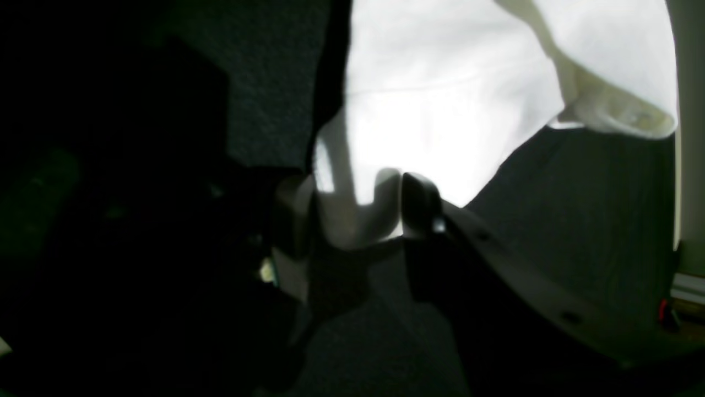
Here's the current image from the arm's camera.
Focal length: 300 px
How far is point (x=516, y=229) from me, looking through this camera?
approx. 25.7 cm
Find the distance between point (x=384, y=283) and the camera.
approx. 17.9 cm
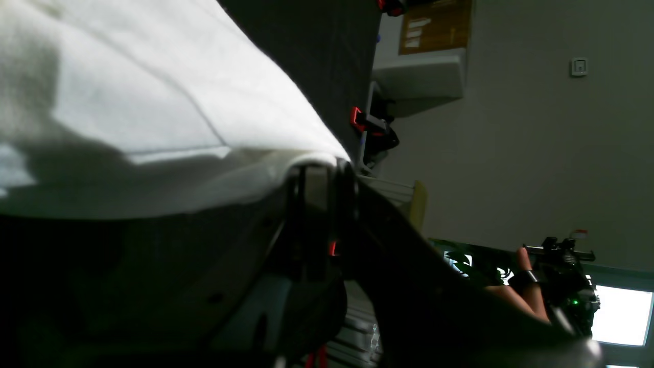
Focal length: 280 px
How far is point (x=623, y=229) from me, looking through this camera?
approx. 133.2 cm
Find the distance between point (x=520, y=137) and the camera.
approx. 159.1 cm
